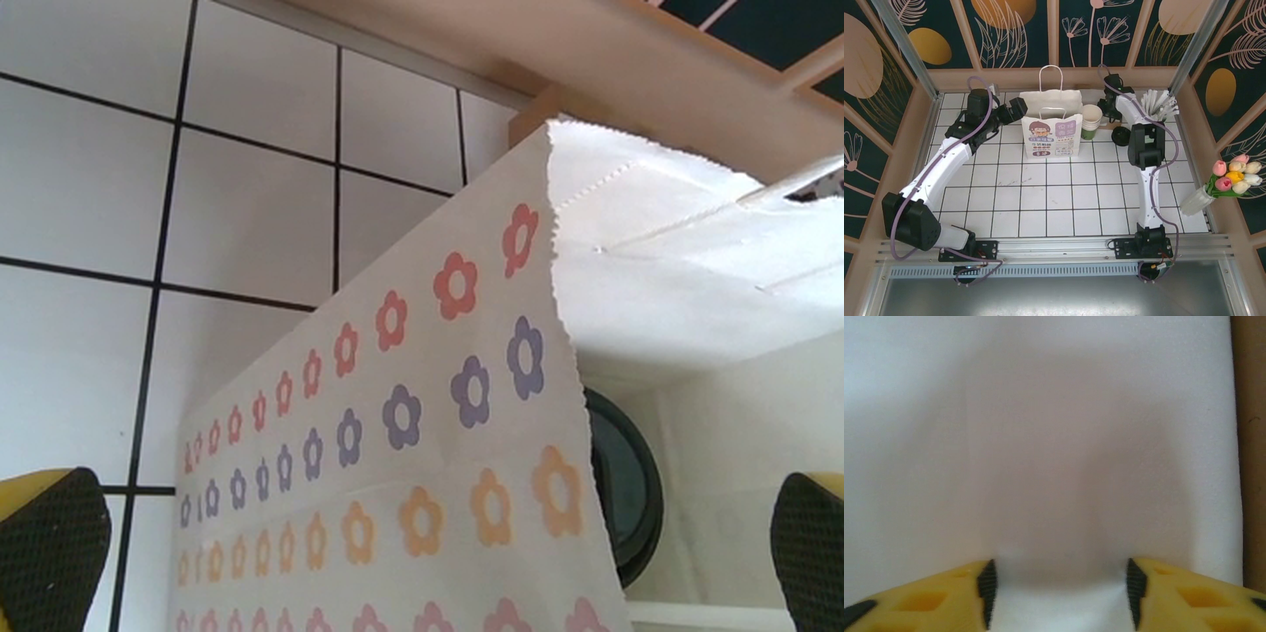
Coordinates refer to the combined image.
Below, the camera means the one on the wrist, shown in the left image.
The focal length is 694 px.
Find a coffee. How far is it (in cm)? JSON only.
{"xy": [622, 490], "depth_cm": 27.5}
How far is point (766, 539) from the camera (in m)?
0.289
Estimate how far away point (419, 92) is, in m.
0.509
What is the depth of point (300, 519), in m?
0.199
